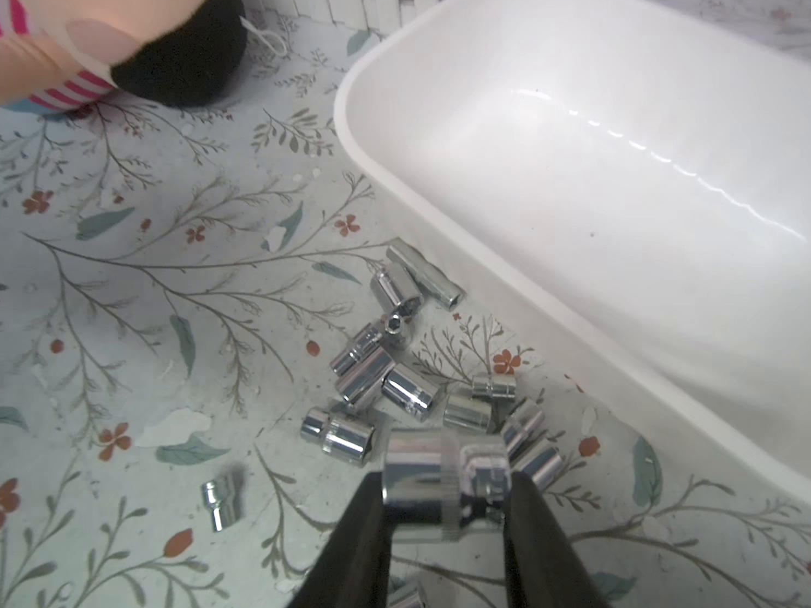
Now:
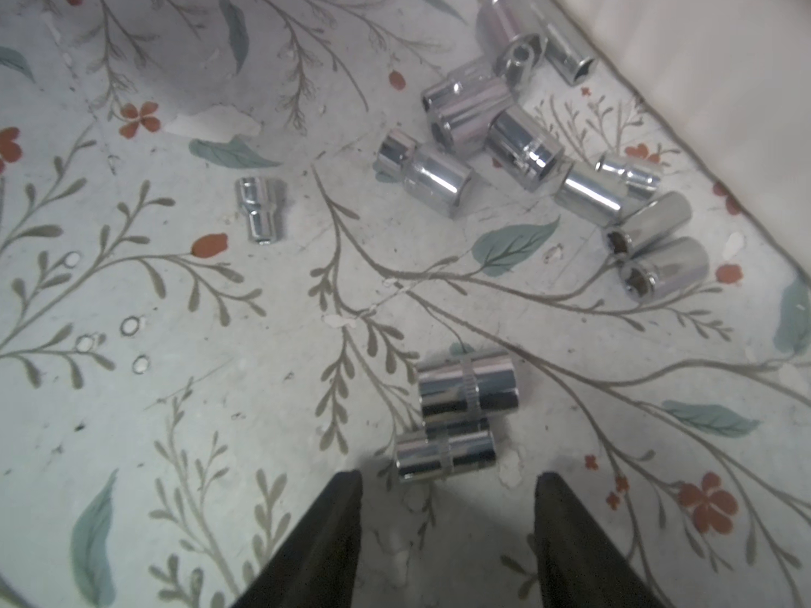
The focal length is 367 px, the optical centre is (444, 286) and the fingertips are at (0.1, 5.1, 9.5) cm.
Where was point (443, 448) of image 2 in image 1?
out of view
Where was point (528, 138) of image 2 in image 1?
[412, 387]
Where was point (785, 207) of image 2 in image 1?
[613, 403]
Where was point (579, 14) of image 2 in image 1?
[437, 266]
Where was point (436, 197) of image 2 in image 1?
[349, 455]
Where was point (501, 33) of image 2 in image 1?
[387, 298]
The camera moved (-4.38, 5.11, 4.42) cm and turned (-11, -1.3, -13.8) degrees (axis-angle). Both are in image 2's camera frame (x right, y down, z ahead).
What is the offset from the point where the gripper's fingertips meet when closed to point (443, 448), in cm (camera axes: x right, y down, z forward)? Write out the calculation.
Same point in image 1: out of view, so can't triangulate
Estimated depth ~ 9.6 cm
Right of the camera ~ 0.0 cm
Down from the camera ~ 3.9 cm
From the fingertips = (right, down, depth) - fingertips = (0.0, 3.9, 9.6) - (0.1, 5.1, 9.5) = (-0.1, -1.2, 0.1) cm
Between the fingers? maybe
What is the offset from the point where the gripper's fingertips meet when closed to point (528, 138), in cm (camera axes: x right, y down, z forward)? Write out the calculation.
Same point in image 1: (412, 387)
Lens distortion: small, but non-square pixels can throw off triangulation
Estimated depth ~ 11.8 cm
Right of the camera ~ 2.7 cm
Down from the camera ~ -4.5 cm
From the fingertips = (right, down, depth) - fingertips = (2.7, -4.5, 11.8) - (0.1, 5.1, 9.5) = (2.6, -9.6, 2.3) cm
Between the fingers? no
